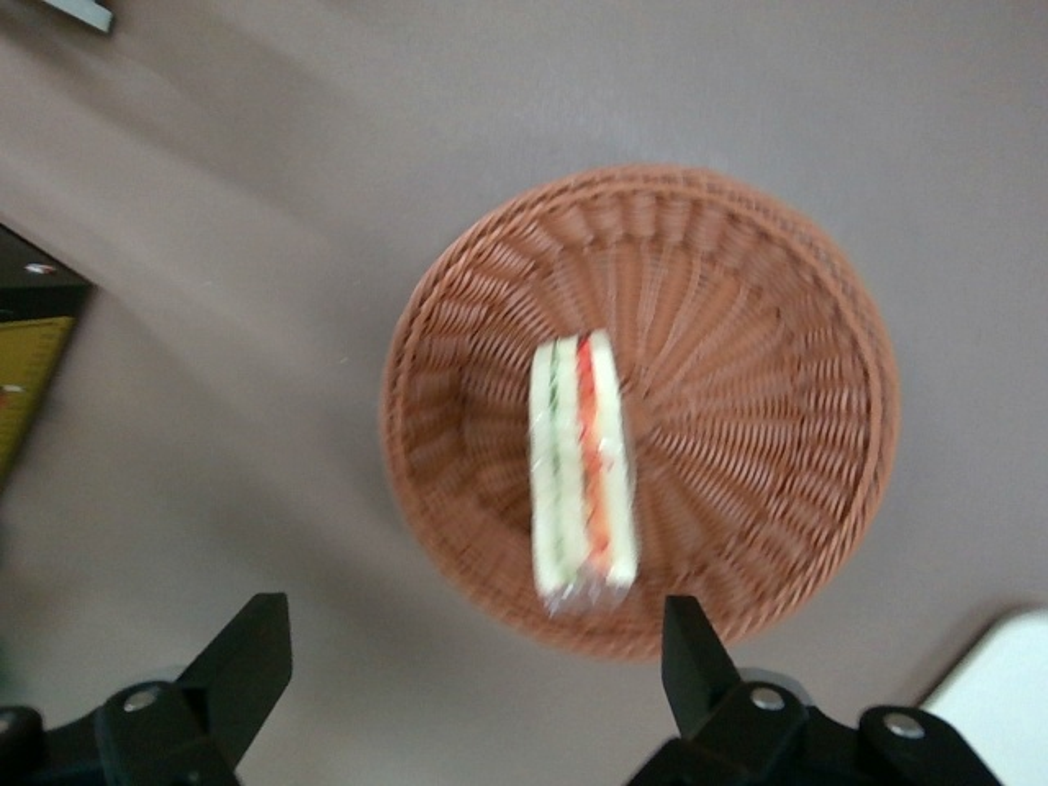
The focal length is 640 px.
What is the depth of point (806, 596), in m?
0.373
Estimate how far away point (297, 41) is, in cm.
38.4
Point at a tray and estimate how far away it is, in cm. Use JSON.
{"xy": [1007, 688], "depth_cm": 43.2}
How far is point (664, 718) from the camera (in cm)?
46.3
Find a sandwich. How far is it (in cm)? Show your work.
Location: (582, 475)
Edges: (529, 478), (629, 467)
Span in the image = sqrt((629 - 529)^2 + (478 - 467)^2) = 101 px
Actual span ≈ 5.3 cm
Distance from the camera = focal length * actual span / span in the image = 640 * 5.3 / 101 = 33.6 cm
